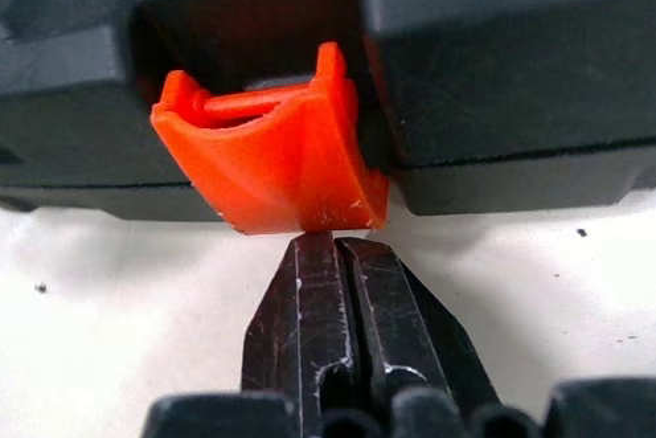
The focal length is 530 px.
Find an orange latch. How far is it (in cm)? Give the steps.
Location: (273, 154)
Endpoints: (179, 167), (356, 134)
Apparent size = sqrt((356 - 179)**2 + (167 - 134)**2) = 180 px
True size ~ 2.7 cm
Depth = focal length * true size / apparent size = 530 * 2.7 / 180 = 8.0 cm
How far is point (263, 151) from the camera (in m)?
0.076
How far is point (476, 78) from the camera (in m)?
0.065
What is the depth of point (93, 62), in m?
0.072
